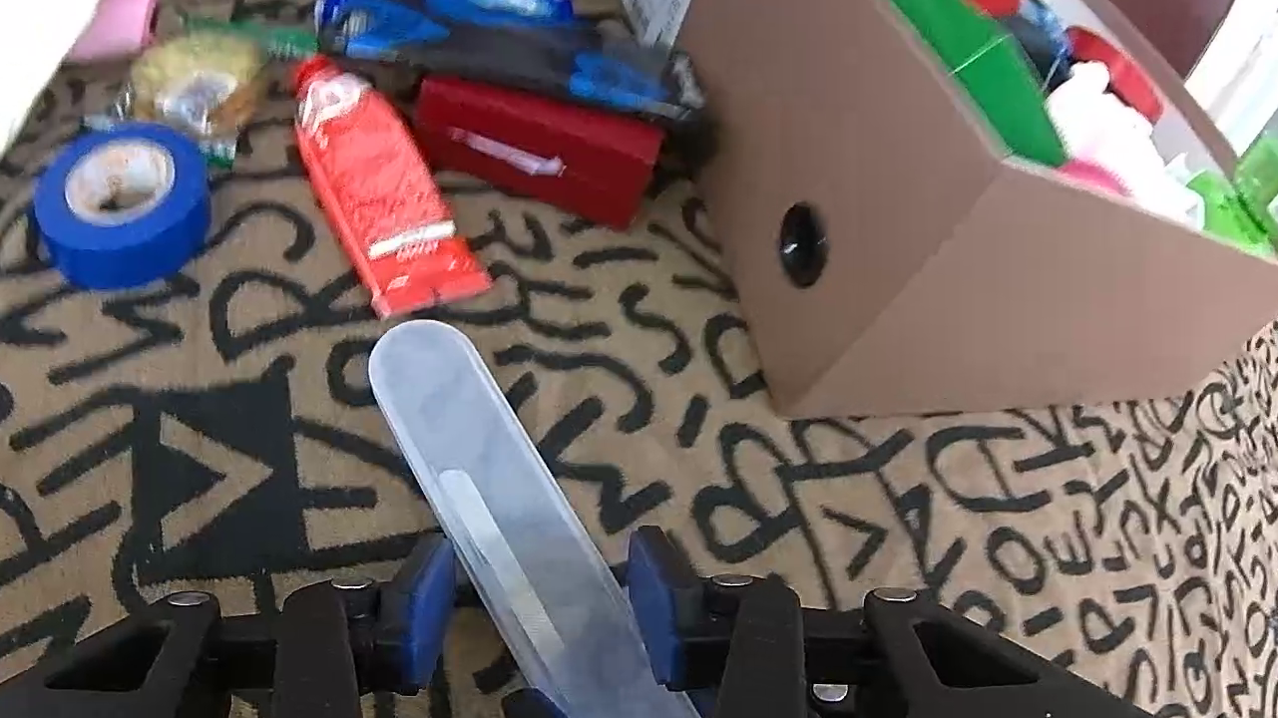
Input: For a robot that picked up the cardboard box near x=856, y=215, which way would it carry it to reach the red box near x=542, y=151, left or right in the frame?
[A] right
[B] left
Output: [B] left
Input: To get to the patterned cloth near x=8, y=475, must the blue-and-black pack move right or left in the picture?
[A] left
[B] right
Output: [A] left
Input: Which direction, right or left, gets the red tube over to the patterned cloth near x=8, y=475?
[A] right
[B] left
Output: [B] left
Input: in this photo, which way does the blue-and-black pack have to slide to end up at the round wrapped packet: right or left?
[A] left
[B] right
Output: [A] left
